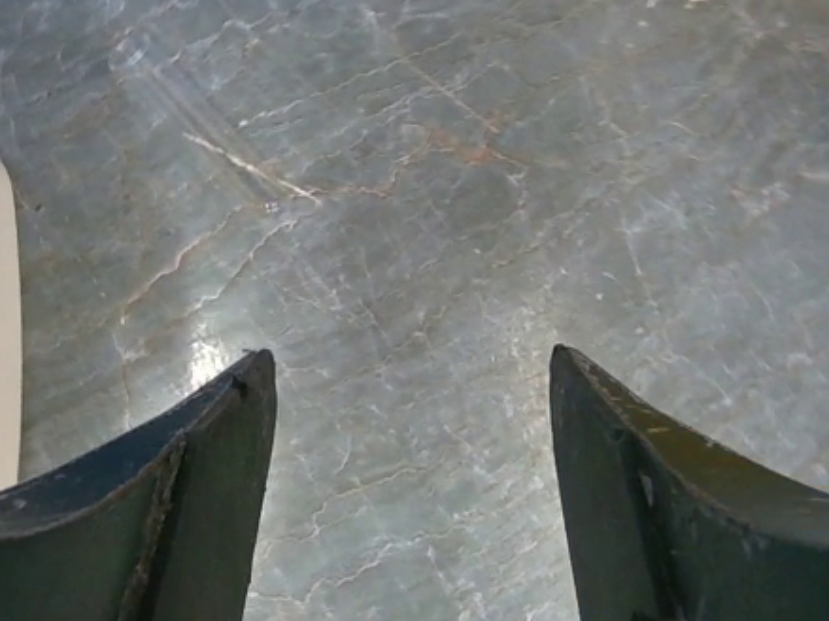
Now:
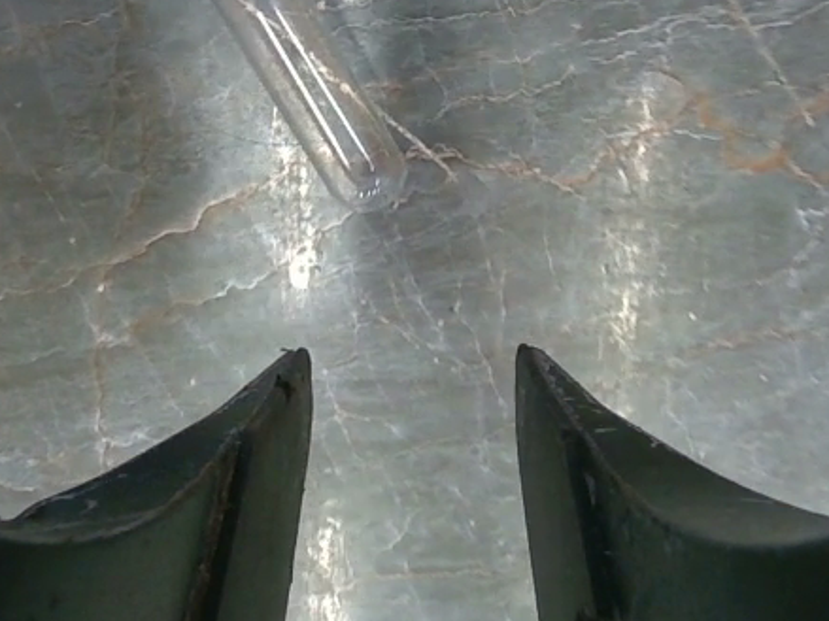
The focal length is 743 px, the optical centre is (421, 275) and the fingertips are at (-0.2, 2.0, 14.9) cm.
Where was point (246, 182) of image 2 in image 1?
[203, 232]
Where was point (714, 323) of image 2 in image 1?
[491, 252]
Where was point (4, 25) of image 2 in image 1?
[57, 176]
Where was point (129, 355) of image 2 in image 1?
[145, 364]
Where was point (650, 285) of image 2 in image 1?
[446, 238]
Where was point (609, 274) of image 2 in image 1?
[421, 237]
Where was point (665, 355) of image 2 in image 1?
[471, 279]
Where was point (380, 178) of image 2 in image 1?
[279, 213]
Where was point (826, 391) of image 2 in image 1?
[572, 278]
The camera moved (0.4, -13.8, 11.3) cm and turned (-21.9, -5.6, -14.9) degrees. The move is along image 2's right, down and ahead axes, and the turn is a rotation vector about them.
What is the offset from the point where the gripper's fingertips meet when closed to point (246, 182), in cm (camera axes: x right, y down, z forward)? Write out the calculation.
Match in image 1: (203, 232)
Lens distortion: small
Corrected for the turn = (203, 232) rotated by (21.9, 5.6, 14.9) degrees = (319, -120)
Shift in y = -120 − 182 = -302 px
Pixels from centre = -120 − 275 = -395 px
Depth = (focal length × move down − pixels from centre × move ahead) / shift = (743 × (-13.8) − (-395) × 11.3) / (-302) = (-10253.4 − (-4463.5)) / (-302) = -5789.9 / (-302) = 19.2 cm
Right of the camera = (x − centre x) × depth / focal length = (246 − 421) × 19.2 / 743 = -4.5 cm
Down from the camera = (y − centre y) × depth / focal length = (182 − 275) × 19.2 / 743 = -2.4 cm
From the fingertips = (right, down, depth) − fingertips = (-4.5, -2.4, 19.2) − (-0.2, 2.0, 14.9) = (-4.3, -4.4, 4.3) cm
Would closing now pinch that exact spot? no
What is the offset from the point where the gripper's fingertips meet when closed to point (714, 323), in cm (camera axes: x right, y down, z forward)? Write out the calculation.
Match in image 1: (491, 252)
Lens distortion: small
Corrected for the turn = (491, 252) rotated by (21.9, 5.6, 14.9) degrees = (618, -18)
Shift in y = -18 − 323 = -341 px
Pixels from centre = -18 − 275 = -293 px
Depth = (focal length × move down − pixels from centre × move ahead) / shift = (743 × (-13.8) − (-293) × 11.3) / (-341) = (-10253.4 − (-3310.9)) / (-341) = -6942.5 / (-341) = 20.4 cm
Right of the camera = (x − centre x) × depth / focal length = (714 − 421) × 20.4 / 743 = 8.0 cm
Down from the camera = (y − centre y) × depth / focal length = (323 − 275) × 20.4 / 743 = 1.3 cm
From the fingertips = (right, down, depth) − fingertips = (8.0, 1.3, 20.4) − (-0.2, 2.0, 14.9) = (8.2, -0.7, 5.5) cm
Would closing now pinch that exact spot? no
